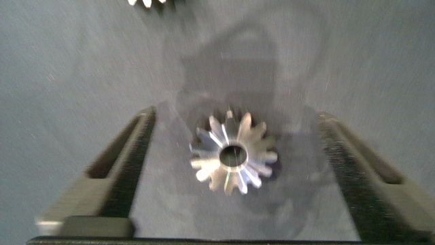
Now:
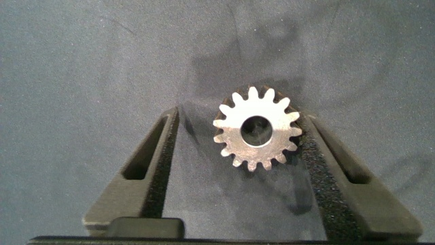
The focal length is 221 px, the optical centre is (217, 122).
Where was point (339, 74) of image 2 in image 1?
out of view
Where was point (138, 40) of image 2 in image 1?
out of view
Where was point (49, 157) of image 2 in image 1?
out of view
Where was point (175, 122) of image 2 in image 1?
on the gripper
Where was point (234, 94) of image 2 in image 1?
moved
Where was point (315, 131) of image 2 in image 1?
on the gripper
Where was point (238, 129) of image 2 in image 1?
moved
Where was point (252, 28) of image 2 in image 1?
out of view
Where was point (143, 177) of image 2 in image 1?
on the gripper
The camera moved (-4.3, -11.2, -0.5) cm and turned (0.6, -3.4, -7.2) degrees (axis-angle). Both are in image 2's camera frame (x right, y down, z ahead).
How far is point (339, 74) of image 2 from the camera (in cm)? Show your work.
In image 1: out of view, so can't triangulate
Estimated depth: about 11.9 cm
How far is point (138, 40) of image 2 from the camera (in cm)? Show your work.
In image 1: out of view, so can't triangulate
Estimated depth: about 12.5 cm
